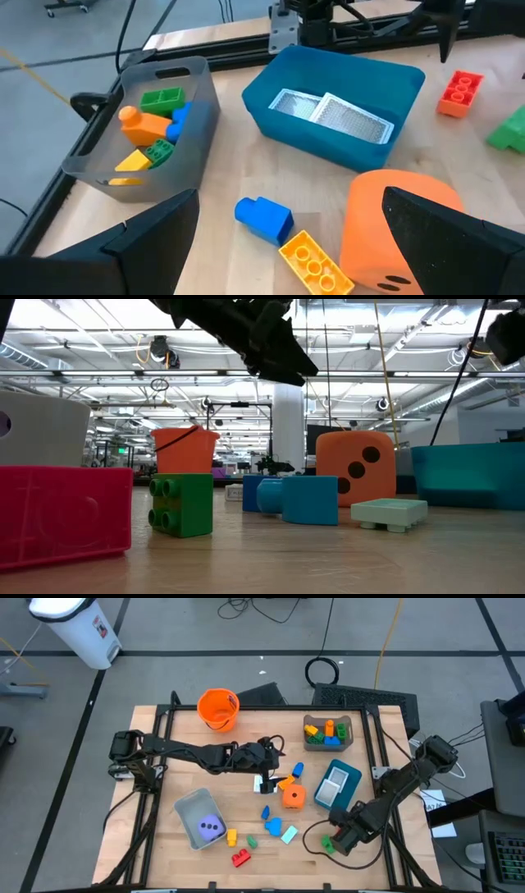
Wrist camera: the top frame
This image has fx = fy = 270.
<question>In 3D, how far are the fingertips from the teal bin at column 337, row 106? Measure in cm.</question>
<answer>It measures 23.9 cm.</answer>
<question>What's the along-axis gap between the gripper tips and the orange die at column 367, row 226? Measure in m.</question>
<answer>I'd say 0.065 m.</answer>
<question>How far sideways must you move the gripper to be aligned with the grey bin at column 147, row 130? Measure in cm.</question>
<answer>Something like 17.5 cm left.</answer>
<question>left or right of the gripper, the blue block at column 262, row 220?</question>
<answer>Left, that's it.</answer>
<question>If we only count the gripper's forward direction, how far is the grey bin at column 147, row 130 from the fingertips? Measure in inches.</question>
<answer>Approximately 10.3 in.</answer>
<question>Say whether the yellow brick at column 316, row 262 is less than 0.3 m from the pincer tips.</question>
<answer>Yep.</answer>
